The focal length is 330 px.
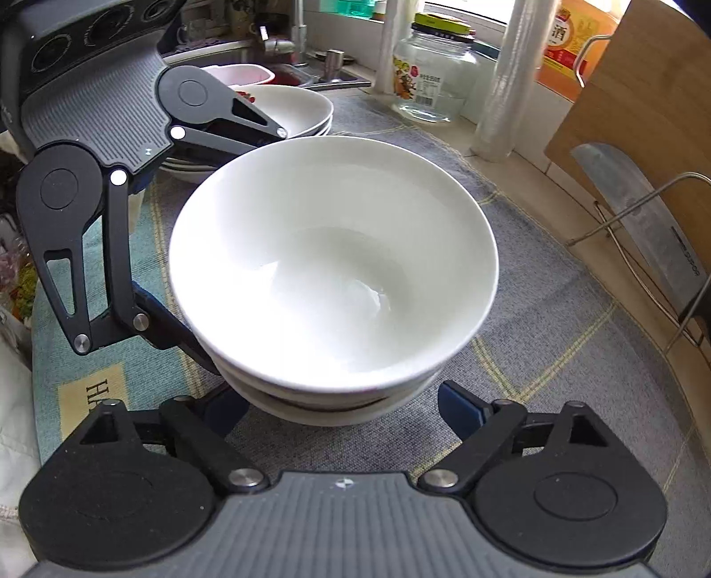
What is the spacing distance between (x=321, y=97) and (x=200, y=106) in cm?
19.2

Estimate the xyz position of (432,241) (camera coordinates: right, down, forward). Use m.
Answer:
(0.035, -0.025, 0.127)

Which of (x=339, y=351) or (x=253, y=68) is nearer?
(x=339, y=351)

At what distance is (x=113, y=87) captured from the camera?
0.334 feet

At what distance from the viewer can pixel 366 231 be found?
14.2cm

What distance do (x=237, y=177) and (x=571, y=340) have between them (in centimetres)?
23.4

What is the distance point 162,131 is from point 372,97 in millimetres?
395

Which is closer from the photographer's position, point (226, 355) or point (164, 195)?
point (226, 355)

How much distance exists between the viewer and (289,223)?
13.6cm

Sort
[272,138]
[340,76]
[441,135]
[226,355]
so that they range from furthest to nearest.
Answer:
1. [340,76]
2. [441,135]
3. [272,138]
4. [226,355]

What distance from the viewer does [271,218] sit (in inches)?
5.14

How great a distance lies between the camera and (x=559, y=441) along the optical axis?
6.1 cm

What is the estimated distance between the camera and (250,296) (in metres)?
0.127

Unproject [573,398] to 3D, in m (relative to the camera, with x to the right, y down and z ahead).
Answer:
(0.151, 0.061, 0.172)

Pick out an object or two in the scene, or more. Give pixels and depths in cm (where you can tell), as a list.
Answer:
- glass jar (433, 85)
- sink (311, 71): 52.2 cm

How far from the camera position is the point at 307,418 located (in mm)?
104

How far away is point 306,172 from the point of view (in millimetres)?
130

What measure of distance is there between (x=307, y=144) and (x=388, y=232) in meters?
0.051
